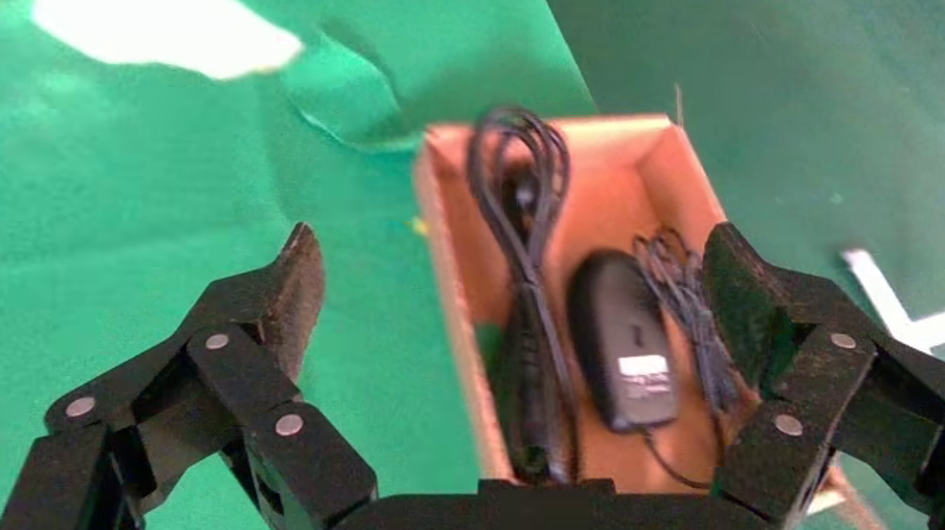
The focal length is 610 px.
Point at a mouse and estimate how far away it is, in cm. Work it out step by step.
Location: (612, 304)
Endpoints: (598, 251), (643, 429)
Size in pixels = √((643 − 598)² + (429 − 251)²) = 184 px
True size ≈ 10.8 cm
Distance from the camera = focal length × true size / size in pixels = 610 × 10.8 / 184 = 35.8 cm
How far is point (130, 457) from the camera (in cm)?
8.9
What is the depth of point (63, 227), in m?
0.31
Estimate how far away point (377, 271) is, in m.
0.36
